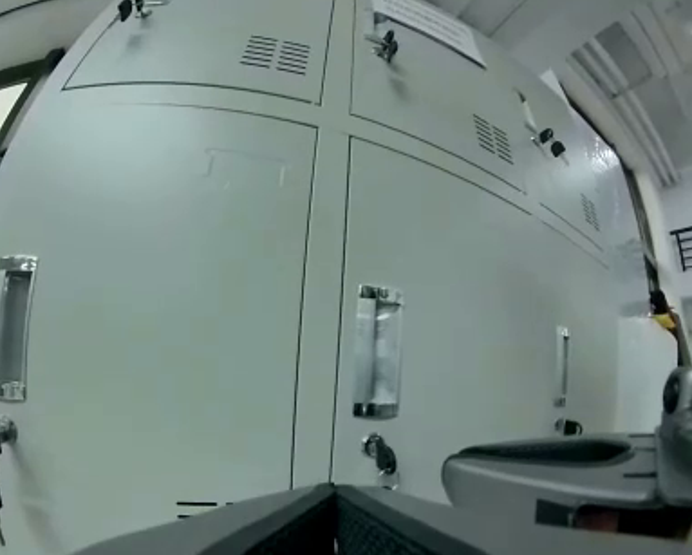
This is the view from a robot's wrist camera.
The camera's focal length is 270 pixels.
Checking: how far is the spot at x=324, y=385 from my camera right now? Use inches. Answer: Roughly 7.6 inches.
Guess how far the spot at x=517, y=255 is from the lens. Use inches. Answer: Roughly 12.5 inches.
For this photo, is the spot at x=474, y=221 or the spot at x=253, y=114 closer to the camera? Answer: The spot at x=253, y=114.
